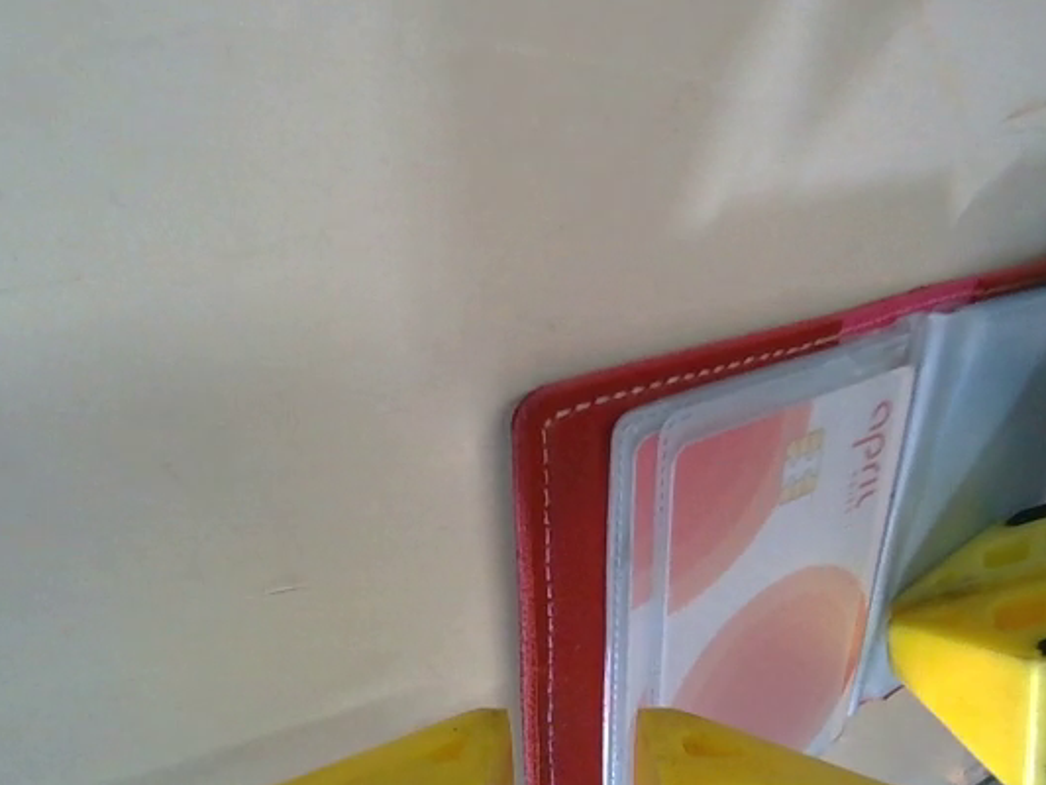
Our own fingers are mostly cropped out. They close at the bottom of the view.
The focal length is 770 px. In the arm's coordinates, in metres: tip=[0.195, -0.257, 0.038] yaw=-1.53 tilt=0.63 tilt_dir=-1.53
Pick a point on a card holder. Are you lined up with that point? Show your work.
Card holder: at (562, 426)
Going straight down, the gripper lands at: (482, 653)
Gap right in the picture ≈ 0.010 m
Gap up in the picture ≈ 0.035 m
Picture right, in the arm's axes = (cos(yaw), sin(yaw)) = (cos(-1.53), sin(-1.53)) = (0.041, -0.999)
Picture up, in the arm's axes = (-sin(yaw), cos(yaw)) = (0.999, 0.041)
Move = gap right × picture right + gap up × picture up = 0.010 × (0.041, -0.999) + 0.035 × (0.999, 0.041) = (0.035, -0.009) m
Target = tip + move = (0.195, -0.257) + (0.035, -0.009) = (0.230, -0.266) m
Distance to move = √(0.035² + (-0.009)²) = 0.036 m
Lined up (within 0.02 m)? 0.036 ≥ 0.02, so no
